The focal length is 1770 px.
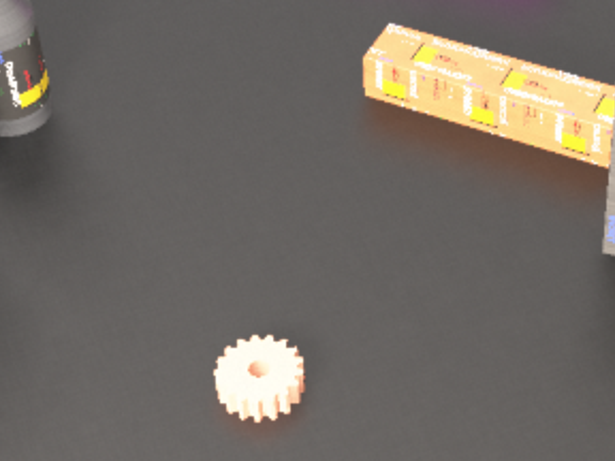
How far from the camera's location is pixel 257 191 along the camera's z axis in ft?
3.989

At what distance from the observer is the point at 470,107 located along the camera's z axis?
48.64 inches

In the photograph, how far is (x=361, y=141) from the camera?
1245mm

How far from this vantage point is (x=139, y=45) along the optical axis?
133.5 cm

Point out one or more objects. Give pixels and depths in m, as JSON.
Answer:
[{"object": "gear", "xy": [259, 378], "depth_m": 1.075}, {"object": "bottle", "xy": [1, 50], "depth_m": 1.216}]

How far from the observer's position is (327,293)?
3.755 ft
